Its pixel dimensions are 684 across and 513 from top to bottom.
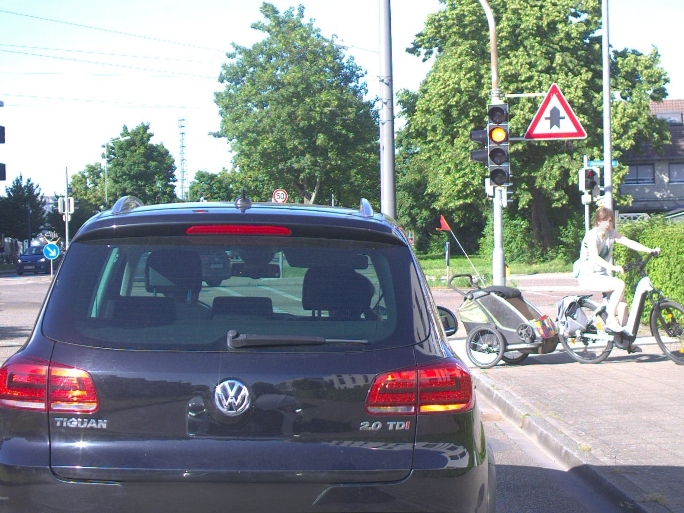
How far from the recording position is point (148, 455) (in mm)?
4674

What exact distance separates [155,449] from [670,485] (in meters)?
4.76

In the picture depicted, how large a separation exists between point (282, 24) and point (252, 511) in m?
64.4

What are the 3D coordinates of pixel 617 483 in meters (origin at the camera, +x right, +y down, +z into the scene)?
(1.65, 1.35, 8.77)

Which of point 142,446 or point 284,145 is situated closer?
point 142,446

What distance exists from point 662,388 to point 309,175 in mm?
55966

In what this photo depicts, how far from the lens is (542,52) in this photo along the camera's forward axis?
50.3 metres

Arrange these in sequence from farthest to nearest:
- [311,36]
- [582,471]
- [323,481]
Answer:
[311,36], [582,471], [323,481]

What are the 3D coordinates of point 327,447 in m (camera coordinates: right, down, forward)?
(-0.05, 0.61, 4.70)

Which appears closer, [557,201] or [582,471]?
[582,471]

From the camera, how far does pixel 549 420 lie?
1164 cm

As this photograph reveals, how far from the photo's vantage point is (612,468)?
929cm

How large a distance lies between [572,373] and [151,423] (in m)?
11.3

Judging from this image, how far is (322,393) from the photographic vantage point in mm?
4681

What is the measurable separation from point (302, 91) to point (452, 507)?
62.7 metres

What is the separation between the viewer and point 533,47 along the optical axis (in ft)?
163

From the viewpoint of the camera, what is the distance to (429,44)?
2077 inches

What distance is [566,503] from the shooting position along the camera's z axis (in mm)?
8775

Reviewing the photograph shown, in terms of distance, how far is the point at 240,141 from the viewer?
2788 inches

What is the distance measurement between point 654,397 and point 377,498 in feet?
29.2

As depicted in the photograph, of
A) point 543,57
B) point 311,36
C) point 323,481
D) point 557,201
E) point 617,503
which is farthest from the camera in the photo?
point 311,36

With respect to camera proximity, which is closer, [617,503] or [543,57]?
[617,503]

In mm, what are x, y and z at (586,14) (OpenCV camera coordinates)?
(8288, -8161, 49742)
